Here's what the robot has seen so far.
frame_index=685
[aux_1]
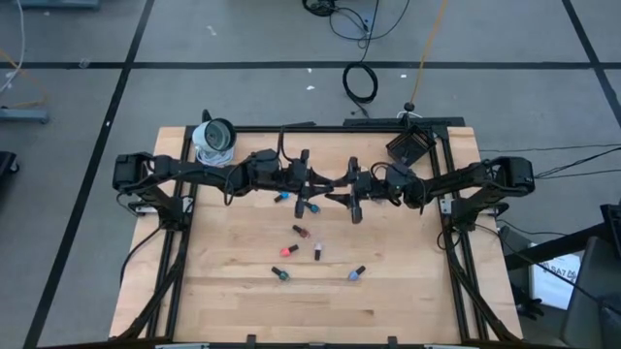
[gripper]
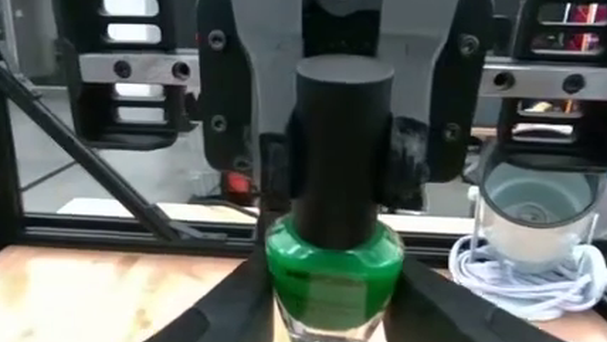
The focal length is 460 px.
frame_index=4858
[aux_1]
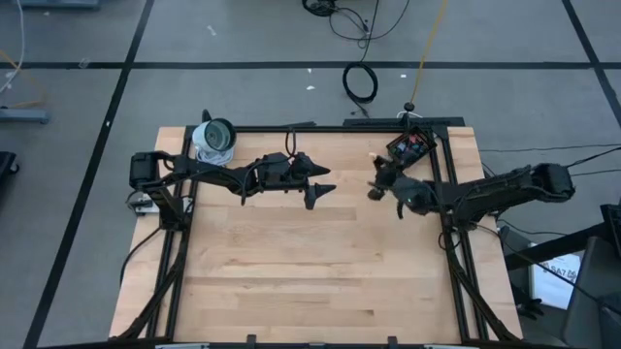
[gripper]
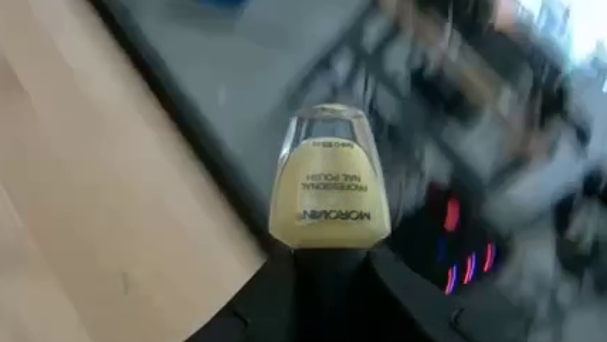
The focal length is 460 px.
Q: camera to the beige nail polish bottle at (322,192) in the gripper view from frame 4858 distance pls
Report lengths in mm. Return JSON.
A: {"estimate_mm": 96}
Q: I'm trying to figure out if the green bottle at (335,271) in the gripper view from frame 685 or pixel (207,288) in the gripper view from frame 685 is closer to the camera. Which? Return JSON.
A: {"estimate": "green bottle at (335,271) in the gripper view from frame 685"}
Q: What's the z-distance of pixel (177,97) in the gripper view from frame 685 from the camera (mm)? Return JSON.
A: {"estimate_mm": 168}
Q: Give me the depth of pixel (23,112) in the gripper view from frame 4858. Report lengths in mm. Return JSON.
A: {"estimate_mm": 306}
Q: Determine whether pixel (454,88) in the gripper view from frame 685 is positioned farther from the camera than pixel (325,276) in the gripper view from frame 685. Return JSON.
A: {"estimate": true}
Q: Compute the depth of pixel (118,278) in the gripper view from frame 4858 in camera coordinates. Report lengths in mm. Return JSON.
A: {"estimate_mm": 273}
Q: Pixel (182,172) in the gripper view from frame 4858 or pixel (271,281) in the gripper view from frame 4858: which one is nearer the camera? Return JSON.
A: {"estimate": "pixel (271,281) in the gripper view from frame 4858"}
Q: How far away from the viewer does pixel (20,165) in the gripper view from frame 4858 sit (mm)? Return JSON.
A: {"estimate_mm": 277}
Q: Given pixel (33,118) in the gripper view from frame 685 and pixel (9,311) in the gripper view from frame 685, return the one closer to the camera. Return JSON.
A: {"estimate": "pixel (9,311) in the gripper view from frame 685"}
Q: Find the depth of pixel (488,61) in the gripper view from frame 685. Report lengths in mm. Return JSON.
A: {"estimate_mm": 150}
